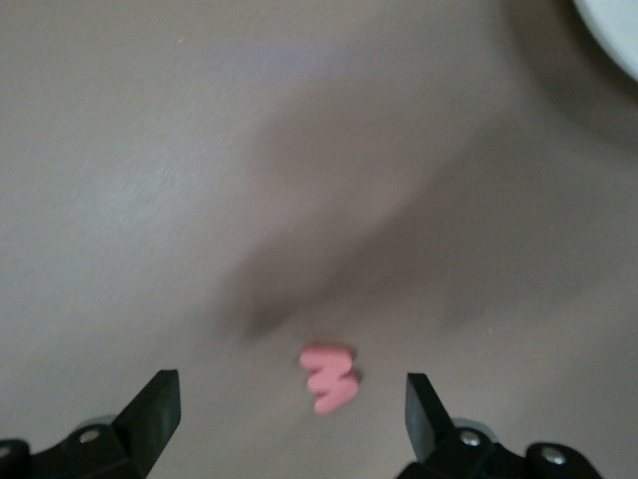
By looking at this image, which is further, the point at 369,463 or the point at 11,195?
the point at 369,463

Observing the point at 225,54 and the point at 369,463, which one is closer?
the point at 225,54

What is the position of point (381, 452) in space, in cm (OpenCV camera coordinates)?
(3.3, 11.6, 21.0)

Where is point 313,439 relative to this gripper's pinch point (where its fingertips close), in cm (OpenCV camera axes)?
(0.6, 4.7, 4.3)

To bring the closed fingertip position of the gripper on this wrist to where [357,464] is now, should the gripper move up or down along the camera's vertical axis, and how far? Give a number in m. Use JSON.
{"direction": "down", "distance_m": 0.064}

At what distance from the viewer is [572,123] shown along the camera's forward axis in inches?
6.63

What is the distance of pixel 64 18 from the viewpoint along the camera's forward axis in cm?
15.6

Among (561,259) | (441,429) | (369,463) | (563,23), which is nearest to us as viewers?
(441,429)

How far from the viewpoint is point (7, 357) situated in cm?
19.2

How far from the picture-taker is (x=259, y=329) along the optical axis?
19.1 cm

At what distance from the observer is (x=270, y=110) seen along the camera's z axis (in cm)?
16.6

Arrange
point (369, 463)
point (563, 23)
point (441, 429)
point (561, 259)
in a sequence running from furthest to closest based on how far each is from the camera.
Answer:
point (369, 463) > point (561, 259) > point (563, 23) > point (441, 429)

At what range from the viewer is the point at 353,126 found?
16.8 cm

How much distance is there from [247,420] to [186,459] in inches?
1.67

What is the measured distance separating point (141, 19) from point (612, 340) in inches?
10.55

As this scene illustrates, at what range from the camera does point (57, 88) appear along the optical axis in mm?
163

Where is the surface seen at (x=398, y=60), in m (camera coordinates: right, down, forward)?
(0.032, -0.076, 0.162)

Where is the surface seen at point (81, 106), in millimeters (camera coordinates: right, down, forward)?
(-104, -58, 165)

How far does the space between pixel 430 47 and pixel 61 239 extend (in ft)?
0.61

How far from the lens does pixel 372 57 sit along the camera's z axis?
0.531ft

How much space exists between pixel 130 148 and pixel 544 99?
18.2 cm

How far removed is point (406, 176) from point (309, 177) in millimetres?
44

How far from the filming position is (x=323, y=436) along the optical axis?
0.679 ft

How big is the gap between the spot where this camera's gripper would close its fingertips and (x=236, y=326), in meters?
0.04

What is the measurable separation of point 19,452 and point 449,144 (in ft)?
0.59

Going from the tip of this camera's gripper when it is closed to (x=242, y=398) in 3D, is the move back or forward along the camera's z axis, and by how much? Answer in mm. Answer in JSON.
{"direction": "forward", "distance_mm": 36}

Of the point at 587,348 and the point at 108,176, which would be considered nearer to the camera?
the point at 108,176
